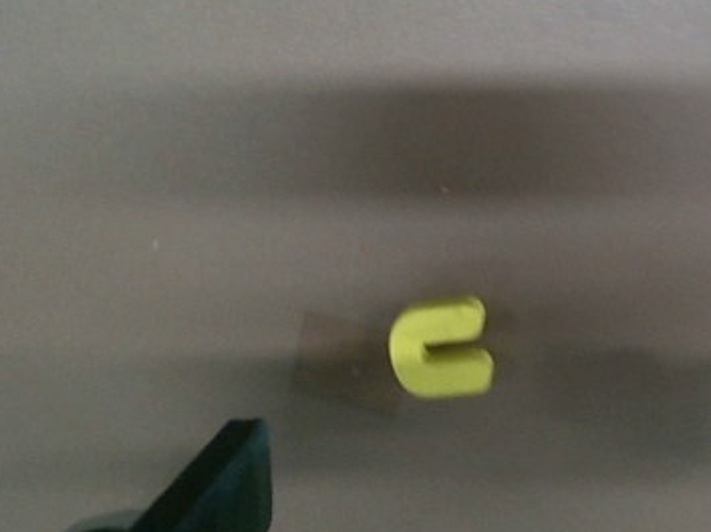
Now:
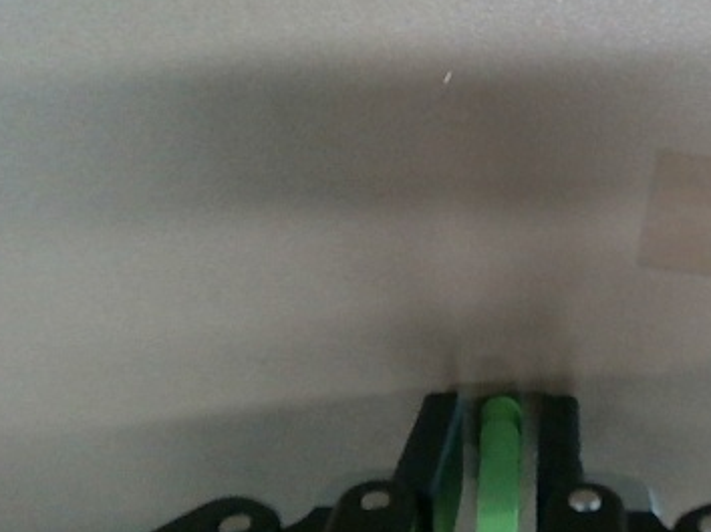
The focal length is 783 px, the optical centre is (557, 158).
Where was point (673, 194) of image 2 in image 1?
[316, 343]
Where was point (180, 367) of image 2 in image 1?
out of view
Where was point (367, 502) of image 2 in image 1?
on the gripper
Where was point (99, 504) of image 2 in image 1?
out of view
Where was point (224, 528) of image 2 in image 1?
on the gripper
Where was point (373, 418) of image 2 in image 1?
[93, 483]
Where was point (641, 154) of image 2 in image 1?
[292, 312]
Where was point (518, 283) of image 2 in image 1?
[202, 395]
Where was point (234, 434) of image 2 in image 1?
out of view
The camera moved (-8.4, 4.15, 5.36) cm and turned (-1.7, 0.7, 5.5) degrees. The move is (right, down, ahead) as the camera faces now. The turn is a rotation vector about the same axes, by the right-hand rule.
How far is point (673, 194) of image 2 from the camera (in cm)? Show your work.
In image 1: (316, 343)
Lens distortion: small
With the camera's turn undone = (316, 343) rotated by (1.7, -0.7, -5.5) degrees = (325, 342)
Shift in x = 325 − 673 = -348 px
Pixels from centre = 325 − 557 = -232 px
Depth = (focal length × move right − pixels from centre × move ahead) / shift = (783 × (-8.4) − (-232) × 5.36) / (-348) = (-6577.2 − (-1243.52)) / (-348) = -5333.68 / (-348) = 15.3 cm
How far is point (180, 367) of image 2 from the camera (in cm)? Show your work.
In image 1: out of view, so can't triangulate
Depth ≈ 15.8 cm
